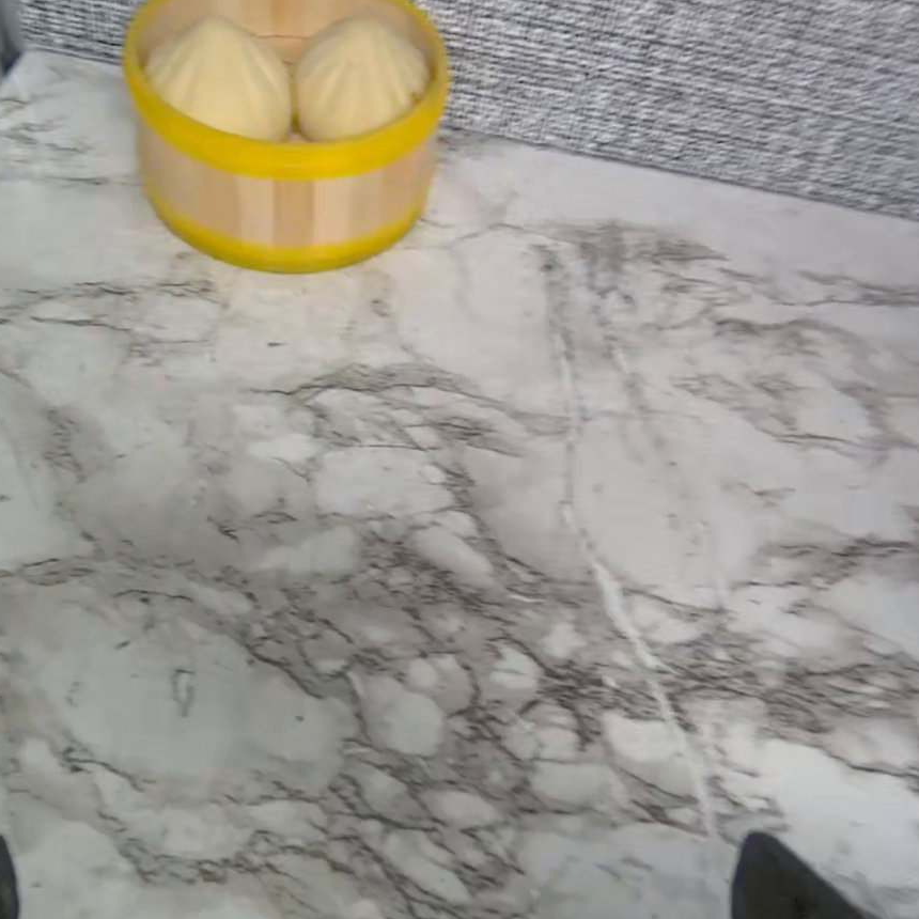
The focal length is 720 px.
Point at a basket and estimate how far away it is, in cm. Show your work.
Location: (282, 207)
Edge pixels: (138, 115), (440, 115)
Size in pixels = 440 − 138 = 302 px
Physical size ≈ 13.7 cm
Distance = focal length × physical size / size in pixels = 720 × 13.7 / 302 = 32.7 cm
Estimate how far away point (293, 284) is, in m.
0.354
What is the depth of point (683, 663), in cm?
27.8
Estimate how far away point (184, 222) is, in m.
0.346
